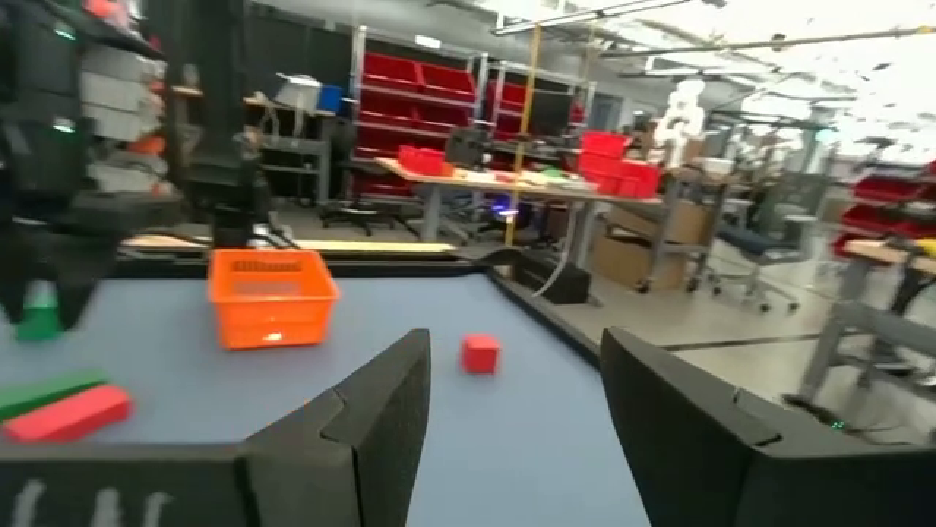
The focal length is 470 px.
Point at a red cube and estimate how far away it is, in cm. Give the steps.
Location: (478, 344)
Endpoints: (478, 373), (481, 333)
Apparent span = √((481 − 478)² + (373 − 333)²) = 40 px
Real span ≈ 3.9 cm
Depth = focal length × real span / apparent span = 470 × 3.9 / 40 = 45.8 cm
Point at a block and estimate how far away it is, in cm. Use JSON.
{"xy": [73, 417], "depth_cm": 30.9}
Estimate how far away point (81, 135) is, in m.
0.307
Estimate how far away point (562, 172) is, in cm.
299.1
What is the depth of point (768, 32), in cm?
419.6
